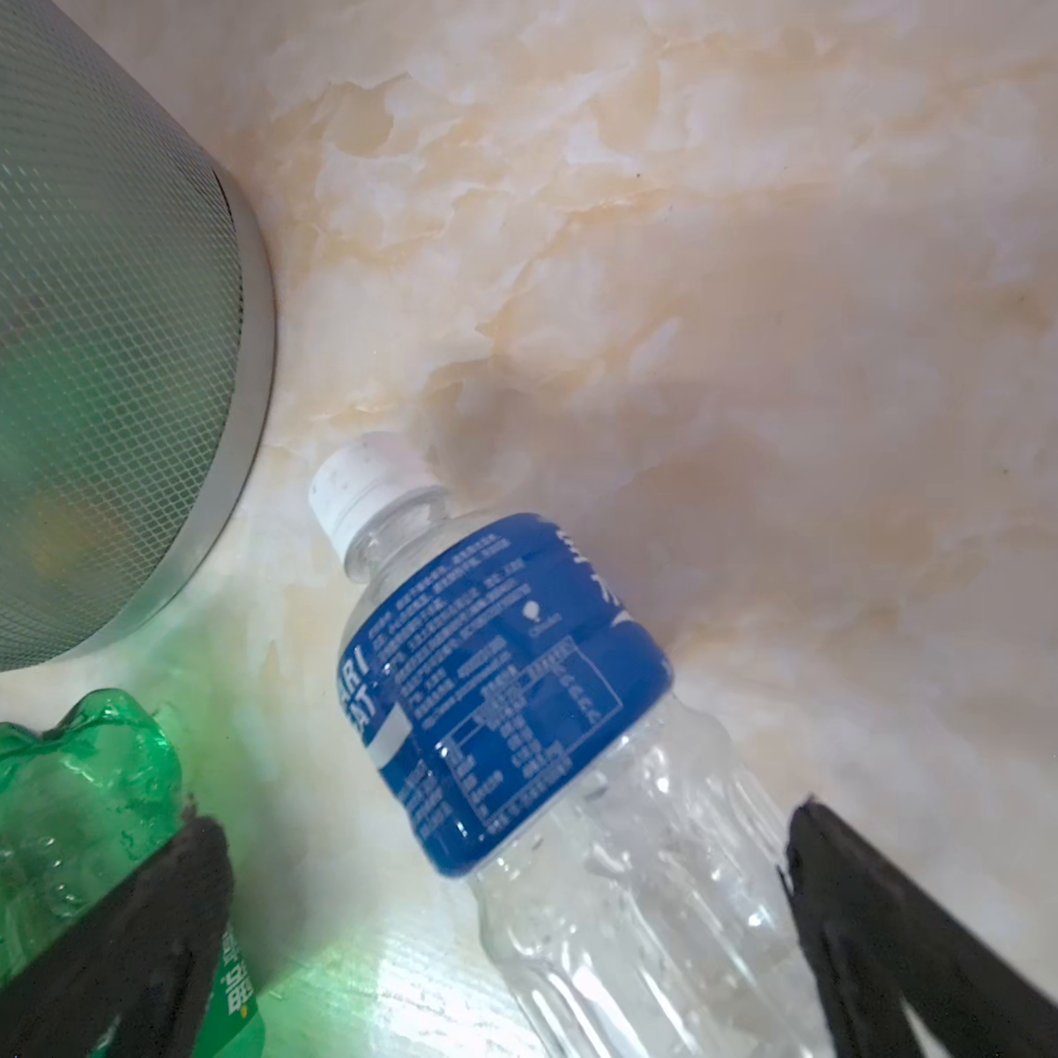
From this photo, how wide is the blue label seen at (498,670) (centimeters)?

5.6 cm, roughly.

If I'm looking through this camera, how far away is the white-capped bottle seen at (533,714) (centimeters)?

It's about 10.8 cm away.

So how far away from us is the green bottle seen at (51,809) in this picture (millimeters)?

I'd estimate 162 mm.

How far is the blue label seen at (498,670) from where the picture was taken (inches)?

The camera is 4.4 in from the blue label seen at (498,670).

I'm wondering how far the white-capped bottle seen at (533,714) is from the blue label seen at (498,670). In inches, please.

Just about 0.4 in.

